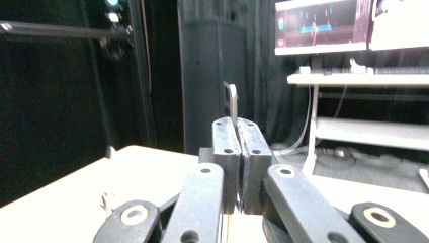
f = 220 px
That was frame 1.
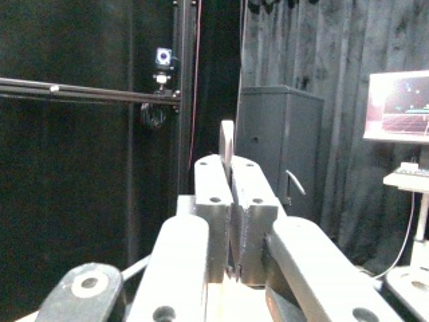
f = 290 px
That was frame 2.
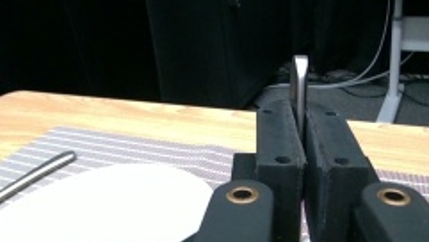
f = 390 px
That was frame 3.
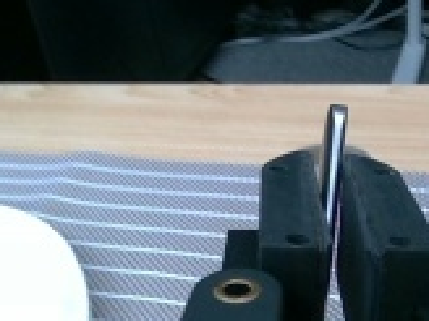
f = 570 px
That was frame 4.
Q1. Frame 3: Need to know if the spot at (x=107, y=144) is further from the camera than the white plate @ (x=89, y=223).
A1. yep

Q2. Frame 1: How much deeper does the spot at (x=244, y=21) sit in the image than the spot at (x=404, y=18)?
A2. About 0.69 meters further away.

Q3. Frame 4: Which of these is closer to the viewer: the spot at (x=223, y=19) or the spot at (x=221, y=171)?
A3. The spot at (x=221, y=171) is closer.

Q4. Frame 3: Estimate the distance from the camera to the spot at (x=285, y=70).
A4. Roughly 2.06 meters from the viewpoint.

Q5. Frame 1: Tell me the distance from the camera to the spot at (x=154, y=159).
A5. 0.62 meters.

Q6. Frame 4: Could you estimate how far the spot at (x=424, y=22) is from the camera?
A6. The camera is 1.73 meters from the spot at (x=424, y=22).

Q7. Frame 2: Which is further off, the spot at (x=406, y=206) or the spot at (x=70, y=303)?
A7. The spot at (x=406, y=206).

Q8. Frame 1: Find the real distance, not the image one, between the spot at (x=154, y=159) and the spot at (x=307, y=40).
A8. Around 1.44 meters, point to point.

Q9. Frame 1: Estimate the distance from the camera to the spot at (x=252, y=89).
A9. I'd estimate 2.09 meters.

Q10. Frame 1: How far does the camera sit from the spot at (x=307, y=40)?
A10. Maybe 1.57 meters.

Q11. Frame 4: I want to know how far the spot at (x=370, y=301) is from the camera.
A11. The depth is 0.07 meters.

